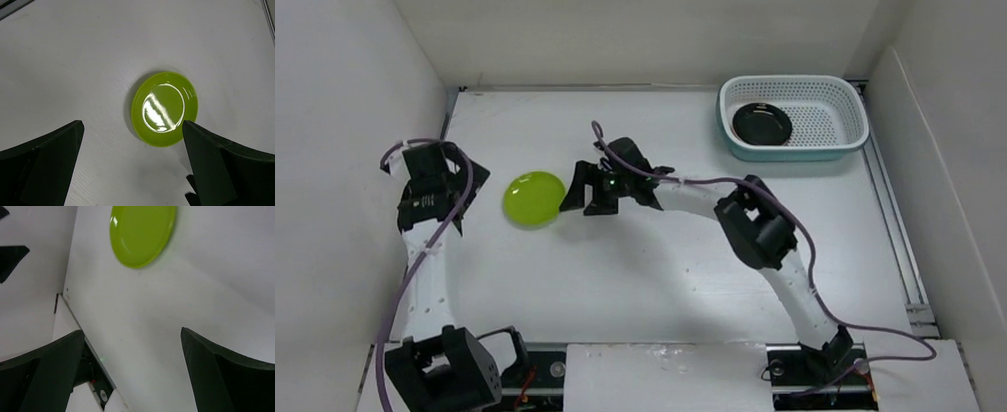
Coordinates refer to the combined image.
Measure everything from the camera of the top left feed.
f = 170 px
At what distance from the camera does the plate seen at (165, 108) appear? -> Depth: 33.9 centimetres.
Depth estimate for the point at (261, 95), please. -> It's about 45.1 centimetres away.
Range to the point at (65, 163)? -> About 11.5 centimetres.
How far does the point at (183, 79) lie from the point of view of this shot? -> It's 33.3 centimetres away.
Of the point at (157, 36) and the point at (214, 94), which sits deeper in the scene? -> the point at (214, 94)
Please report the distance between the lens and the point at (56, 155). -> I'd estimate 10.3 centimetres.
